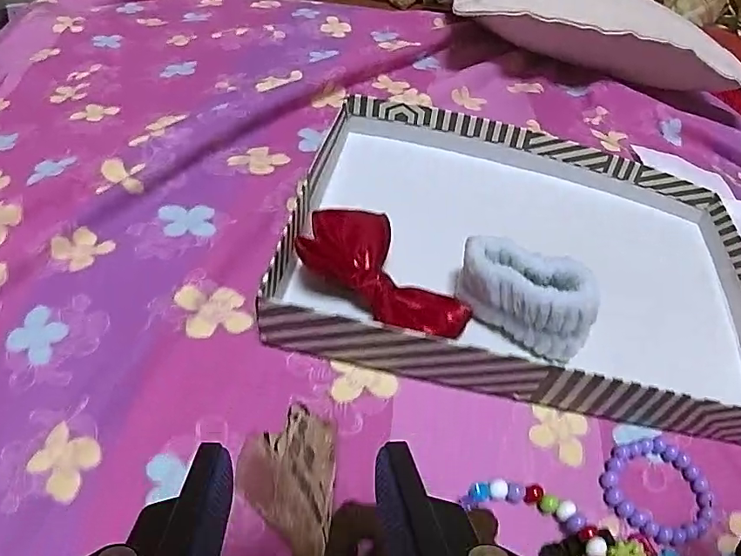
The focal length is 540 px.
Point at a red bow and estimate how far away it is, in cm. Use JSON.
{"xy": [375, 275], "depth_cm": 28.3}
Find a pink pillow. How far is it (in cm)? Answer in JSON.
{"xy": [592, 23], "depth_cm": 44.3}
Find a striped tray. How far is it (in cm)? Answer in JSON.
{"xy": [523, 379], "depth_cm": 24.9}
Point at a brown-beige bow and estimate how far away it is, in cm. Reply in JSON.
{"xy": [297, 520], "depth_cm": 19.7}
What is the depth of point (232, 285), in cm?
31.4
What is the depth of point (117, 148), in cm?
37.3
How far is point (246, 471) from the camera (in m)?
0.225
